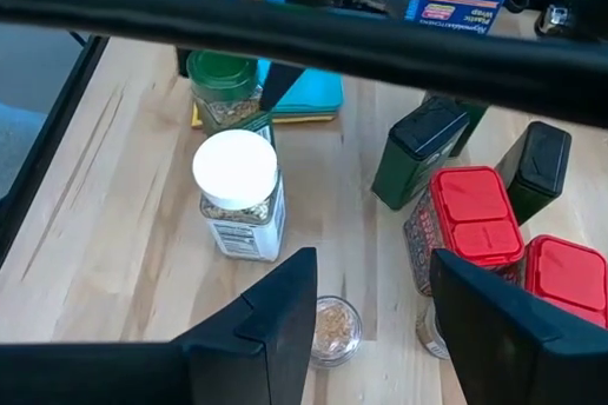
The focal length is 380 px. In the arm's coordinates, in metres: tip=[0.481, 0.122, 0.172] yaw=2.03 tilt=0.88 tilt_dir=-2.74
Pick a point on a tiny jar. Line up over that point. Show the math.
Tiny jar: pixel (334, 330)
Where the gripper would land: (340, 338)
Error right in the picture: about -0.004 m
Error up in the picture: about 0.004 m
Picture right, in the arm's axes = (cos(yaw), sin(yaw)) = (cos(2.03), sin(2.03)) = (-0.443, 0.896)
Picture up, in the arm's axes = (-sin(yaw), cos(yaw)) = (-0.896, -0.443)
Move = error right * picture right + error up * picture up = -0.004 * (-0.443, 0.896) + 0.004 * (-0.896, -0.443) = (-0.002, -0.005) m
New position = tip + move = (0.481, 0.122) + (-0.002, -0.005) = (0.479, 0.117) m
Length of the move = sqrt((-0.002)^2 + (-0.005)^2) = 0.005 m
Already lined up (within 0.02 m)? 0.005 < 0.02, so yes
